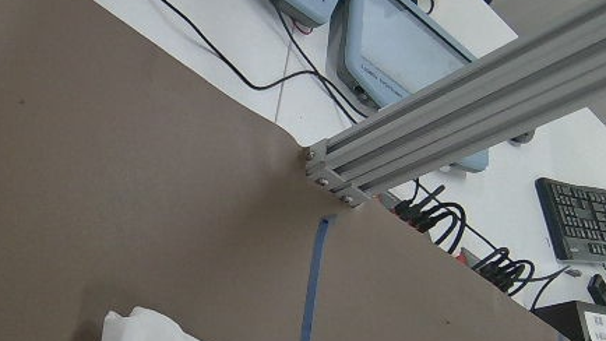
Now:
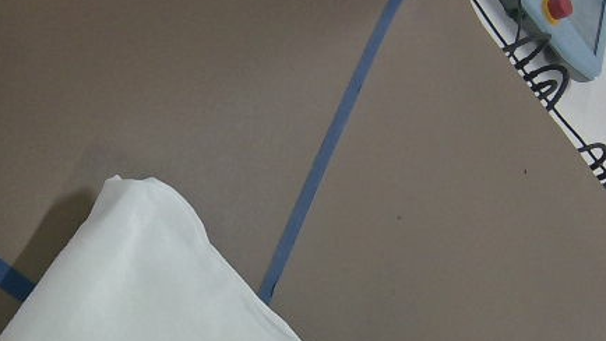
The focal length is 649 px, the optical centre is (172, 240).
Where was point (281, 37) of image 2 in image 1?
[245, 319]
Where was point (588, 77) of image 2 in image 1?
[480, 171]
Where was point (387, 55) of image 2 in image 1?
[325, 285]
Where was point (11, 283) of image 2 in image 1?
out of view
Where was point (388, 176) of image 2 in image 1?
out of view
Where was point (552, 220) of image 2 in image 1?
out of view
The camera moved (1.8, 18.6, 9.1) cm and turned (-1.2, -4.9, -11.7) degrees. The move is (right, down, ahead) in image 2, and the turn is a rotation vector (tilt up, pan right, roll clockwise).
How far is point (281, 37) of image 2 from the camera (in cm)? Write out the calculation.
Match in image 1: (245, 319)
Lens distortion: small
With the camera's turn undone = (245, 319) rotated by (1.2, 4.9, 11.7) degrees = (285, 325)
Disparity in y = 325 - 37 = 288 px
Pixels from centre = 325 - 240 = 85 px
Depth = (focal length × move down - pixels from centre × move ahead) / disparity = (649 × 18.6 - 85 × 9.1) / 288 = (12071.4 - 773.5) / 288 = 11297.9 / 288 = 39.2 cm
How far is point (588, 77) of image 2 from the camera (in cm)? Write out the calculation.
Match in image 1: (480, 171)
Lens distortion: small
With the camera's turn undone = (480, 171) rotated by (1.2, 4.9, 11.7) degrees = (561, 227)
Disparity in y = 227 - 77 = 150 px
Pixels from centre = 227 - 240 = -13 px
Depth = (focal length × move down - pixels from centre × move ahead) / disparity = (649 × 18.6 - (-13) × 9.1) / 150 = (12071.4 - (-118.3)) / 150 = 12189.7 / 150 = 81.3 cm
